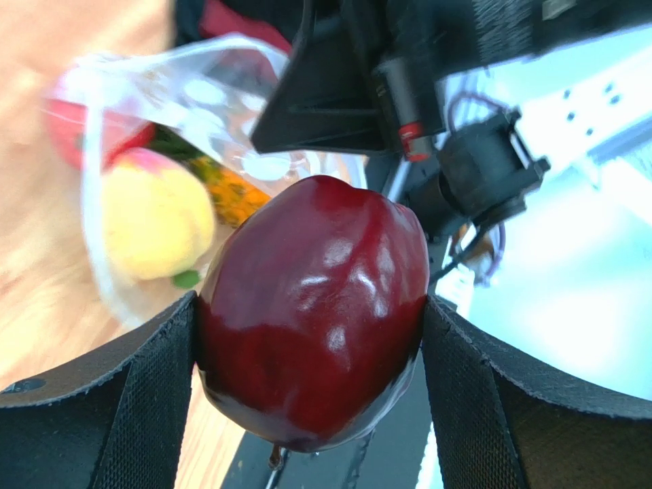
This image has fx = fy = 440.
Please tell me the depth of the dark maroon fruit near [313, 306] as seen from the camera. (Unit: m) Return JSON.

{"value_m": 0.112}

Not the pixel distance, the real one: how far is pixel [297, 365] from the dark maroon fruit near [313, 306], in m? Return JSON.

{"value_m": 0.016}

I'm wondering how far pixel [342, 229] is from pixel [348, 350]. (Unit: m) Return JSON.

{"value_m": 0.033}

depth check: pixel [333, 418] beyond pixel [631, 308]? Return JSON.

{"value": false}

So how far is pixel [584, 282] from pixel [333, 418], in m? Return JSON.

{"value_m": 0.571}

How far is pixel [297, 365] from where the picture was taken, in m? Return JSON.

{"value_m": 0.112}

